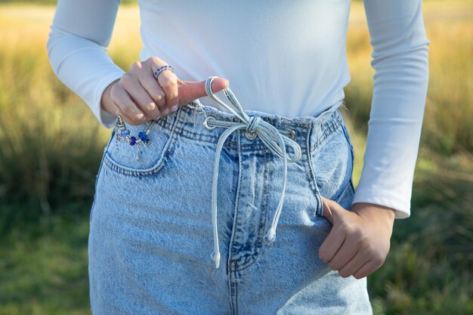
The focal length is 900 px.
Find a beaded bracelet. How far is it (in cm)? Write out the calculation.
Pixel: (132, 139)
Endpoints: (113, 127), (149, 141)
Size in the image = √((149 − 113)² + (141 − 127)²) = 39 px
Real size ≈ 5.0 cm
Depth = focal length × real size / size in the image = 900 × 5.0 / 39 = 115.4 cm
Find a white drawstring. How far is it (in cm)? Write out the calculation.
Pixel: (264, 135)
Endpoints: (219, 265), (228, 88)
Size in the image = √((228 − 219)² + (265 − 88)²) = 177 px
Real size ≈ 22.0 cm
Depth = focal length × real size / size in the image = 900 × 22.0 / 177 = 111.9 cm
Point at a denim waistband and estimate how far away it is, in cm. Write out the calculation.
Pixel: (255, 137)
Endpoints: (154, 121), (337, 128)
Size in the image = √((337 − 154)² + (128 − 121)²) = 183 px
Real size ≈ 23.1 cm
Depth = focal length × real size / size in the image = 900 × 23.1 / 183 = 113.6 cm
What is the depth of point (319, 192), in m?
1.15
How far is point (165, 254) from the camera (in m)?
1.14
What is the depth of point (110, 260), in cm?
117.7
